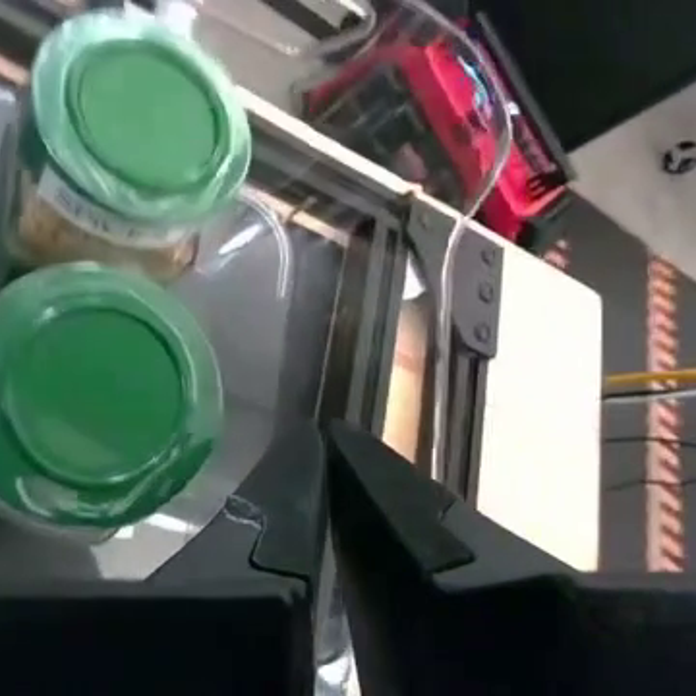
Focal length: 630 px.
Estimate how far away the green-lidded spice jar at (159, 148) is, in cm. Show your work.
Physical size ≈ 4.4 cm
Endpoints: (22, 132), (248, 159)
Size in the image = √((248 - 22)² + (159 - 132)²) = 228 px
Depth = focal length × physical size / size in the image = 630 × 4.4 / 228 = 12.2 cm
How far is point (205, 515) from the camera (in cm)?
22.6
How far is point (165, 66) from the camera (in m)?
0.127
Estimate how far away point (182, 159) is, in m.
0.124
